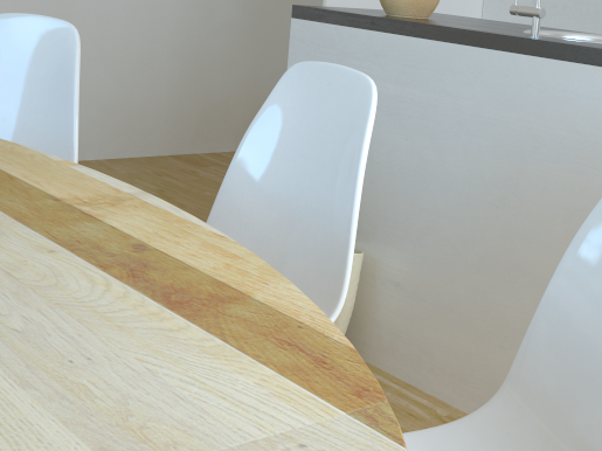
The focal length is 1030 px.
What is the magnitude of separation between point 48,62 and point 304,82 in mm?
783

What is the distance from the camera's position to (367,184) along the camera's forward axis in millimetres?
2863

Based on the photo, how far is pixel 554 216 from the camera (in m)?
2.36

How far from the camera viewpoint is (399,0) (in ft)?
9.25

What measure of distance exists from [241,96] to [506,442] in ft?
14.8

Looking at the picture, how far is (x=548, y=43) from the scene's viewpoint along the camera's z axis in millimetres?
2314

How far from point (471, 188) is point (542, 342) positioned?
3.86ft

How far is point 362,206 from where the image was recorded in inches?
114

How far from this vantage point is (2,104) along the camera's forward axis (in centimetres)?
246

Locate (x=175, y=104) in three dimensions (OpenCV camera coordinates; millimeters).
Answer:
(-660, -640, 5506)

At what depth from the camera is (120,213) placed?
4.63 ft

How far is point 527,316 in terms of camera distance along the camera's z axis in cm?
245

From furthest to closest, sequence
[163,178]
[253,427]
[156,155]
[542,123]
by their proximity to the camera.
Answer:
[156,155] > [163,178] > [542,123] > [253,427]

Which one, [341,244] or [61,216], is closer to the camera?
[61,216]

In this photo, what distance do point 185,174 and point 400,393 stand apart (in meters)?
2.61

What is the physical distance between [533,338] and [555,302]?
2.5 inches

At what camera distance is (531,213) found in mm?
2411

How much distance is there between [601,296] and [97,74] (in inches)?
165

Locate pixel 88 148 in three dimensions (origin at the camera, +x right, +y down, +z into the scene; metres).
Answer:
(-1.06, -0.39, 5.27)

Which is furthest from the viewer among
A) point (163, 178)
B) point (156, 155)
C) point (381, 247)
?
point (156, 155)

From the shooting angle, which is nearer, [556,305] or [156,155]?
[556,305]

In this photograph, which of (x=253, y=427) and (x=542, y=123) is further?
(x=542, y=123)

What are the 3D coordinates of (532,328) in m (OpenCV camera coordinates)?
(0.32, 0.14, 1.43)
